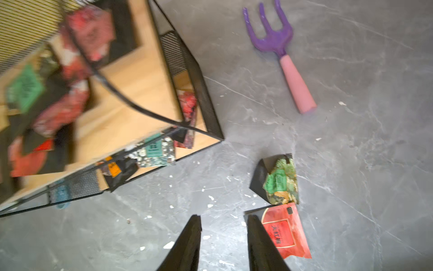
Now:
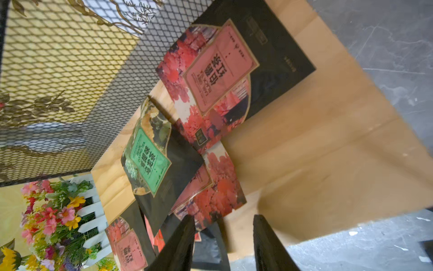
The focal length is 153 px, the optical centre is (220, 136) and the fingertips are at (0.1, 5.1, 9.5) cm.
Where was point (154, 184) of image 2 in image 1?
[27, 106]
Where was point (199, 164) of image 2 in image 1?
[64, 94]
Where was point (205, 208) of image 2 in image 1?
[59, 122]
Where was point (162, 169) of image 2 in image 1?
[36, 95]
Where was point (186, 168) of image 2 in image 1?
[53, 96]
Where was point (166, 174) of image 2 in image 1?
[39, 98]
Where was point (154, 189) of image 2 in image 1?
[25, 110]
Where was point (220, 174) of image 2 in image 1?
[78, 101]
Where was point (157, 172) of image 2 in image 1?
[32, 96]
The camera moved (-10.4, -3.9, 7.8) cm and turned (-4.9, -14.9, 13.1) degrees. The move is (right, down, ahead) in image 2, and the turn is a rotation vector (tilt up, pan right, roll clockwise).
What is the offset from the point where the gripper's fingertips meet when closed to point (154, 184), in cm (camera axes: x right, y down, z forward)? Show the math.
Same point in image 1: (27, 106)
Lens distortion: small
Corrected for the turn = (27, 106) rotated by (4.9, 14.9, -13.1) degrees = (102, 132)
Parallax in x = 102 − 154 = -52 px
Pixels from centre = 102 − 220 = -118 px
Depth = (focal length × move right − pixels from centre × move ahead) ÷ parallax = (153 × (-10.4) − (-118) × 7.8) ÷ (-52) = (-1591.2 − (-920.4)) ÷ (-52) = -670.8 ÷ (-52) = 12.9 cm
Right of the camera ≈ -5.7 cm
Down from the camera ≈ 3.8 cm
From the fingertips = (right, down, depth) − fingertips = (-5.7, 3.8, 12.9) − (0.1, 5.1, 9.5) = (-5.8, -1.3, 3.4) cm
Between the fingers? no
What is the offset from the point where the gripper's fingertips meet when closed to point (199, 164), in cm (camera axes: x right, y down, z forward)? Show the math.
Same point in image 1: (64, 94)
Lens distortion: small
Corrected for the turn = (64, 94) rotated by (4.9, 14.9, -13.1) degrees = (122, 116)
Parallax in x = 122 − 199 = -77 px
Pixels from centre = 122 − 220 = -98 px
Depth = (focal length × move right − pixels from centre × move ahead) ÷ parallax = (153 × (-10.4) − (-98) × 7.8) ÷ (-77) = (-1591.2 − (-764.4)) ÷ (-77) = -826.8 ÷ (-77) = 10.7 cm
Right of the camera ≈ -1.5 cm
Down from the camera ≈ 1.8 cm
From the fingertips = (right, down, depth) − fingertips = (-1.5, 1.8, 10.7) − (0.1, 5.1, 9.5) = (-1.6, -3.3, 1.2) cm
Between the fingers? no
